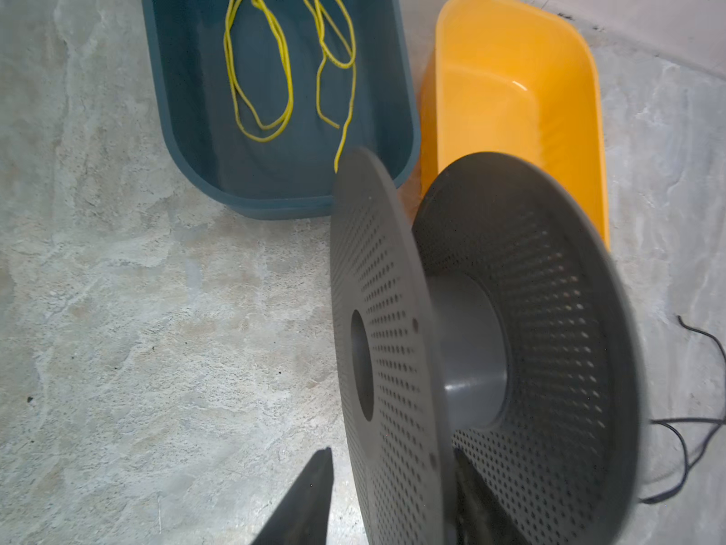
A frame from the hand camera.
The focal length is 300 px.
Operator: Splitting the photo into two halves along a vertical line through the gripper, is the grey spool at pixel [490, 356] missing from the left or right part?
(a) right (b) left
Robot: b
Operator: Is there more horizontal room between the yellow bin at pixel [511, 93] and the right edge of the photo than between it and the left edge?
(a) no (b) yes
Robot: a
